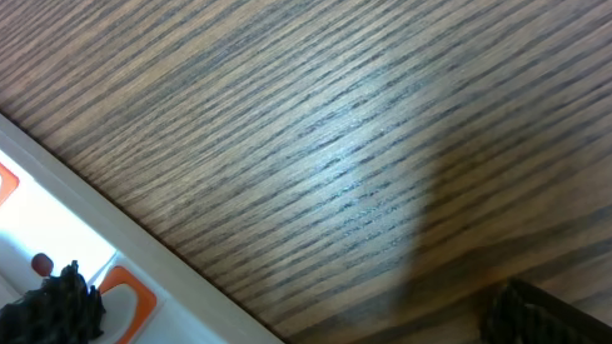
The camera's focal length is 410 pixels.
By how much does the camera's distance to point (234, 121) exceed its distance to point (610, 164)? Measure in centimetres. 2.3 cm.
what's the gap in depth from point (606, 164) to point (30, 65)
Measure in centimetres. 4.2 cm.
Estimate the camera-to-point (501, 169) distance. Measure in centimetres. 10.1 cm.
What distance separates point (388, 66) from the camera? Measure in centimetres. 10.7 cm.
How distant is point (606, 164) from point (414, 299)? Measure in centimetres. 5.6 cm.
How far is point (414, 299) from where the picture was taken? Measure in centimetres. 10.6 cm.
